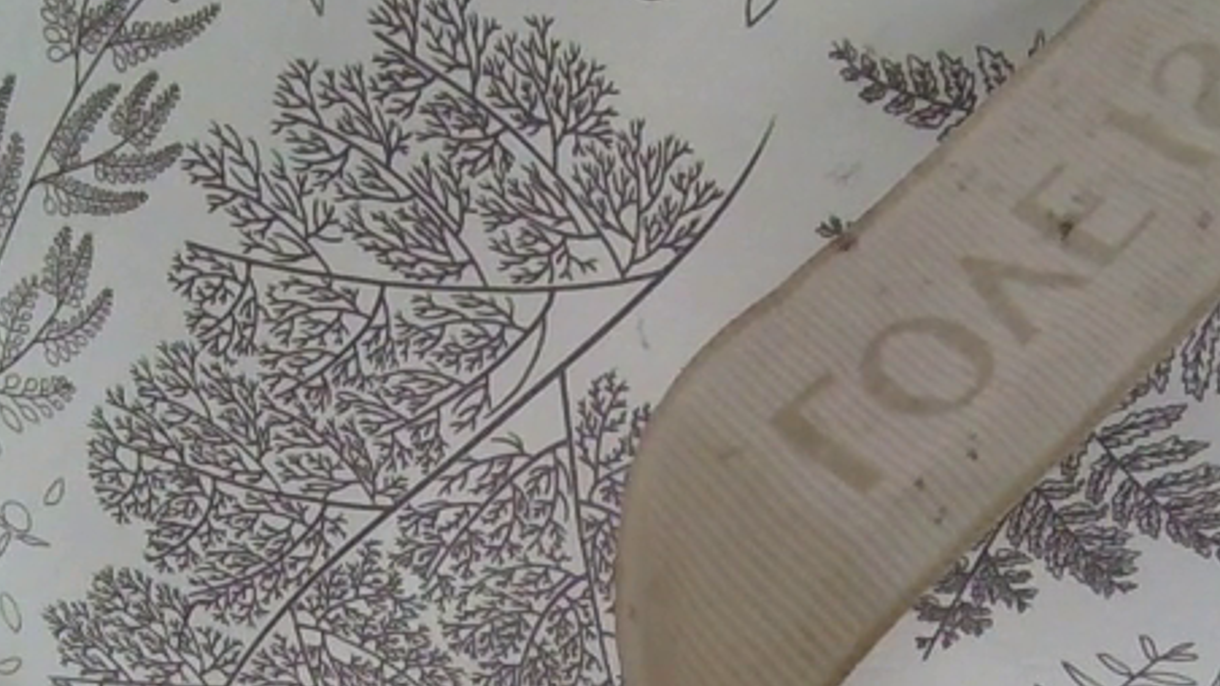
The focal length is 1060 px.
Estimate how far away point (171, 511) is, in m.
0.160
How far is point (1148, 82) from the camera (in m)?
0.088
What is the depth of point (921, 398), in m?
0.089
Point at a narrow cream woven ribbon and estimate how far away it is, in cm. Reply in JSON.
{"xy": [883, 403], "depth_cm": 8.9}
